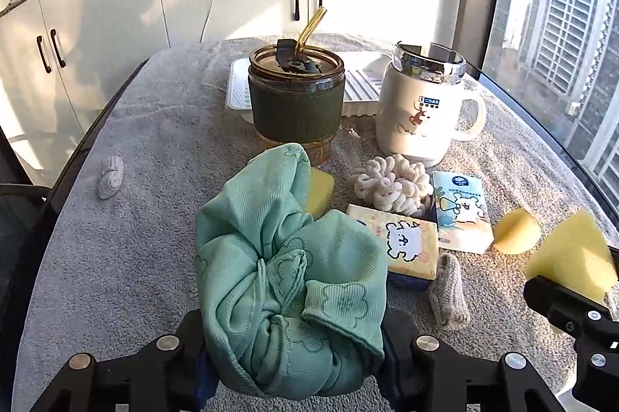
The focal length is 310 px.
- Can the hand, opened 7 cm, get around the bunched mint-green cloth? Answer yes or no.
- yes
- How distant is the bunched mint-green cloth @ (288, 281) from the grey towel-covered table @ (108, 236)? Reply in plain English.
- That's roughly 24.3 cm.
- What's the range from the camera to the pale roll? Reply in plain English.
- The camera is 28.4 cm from the pale roll.
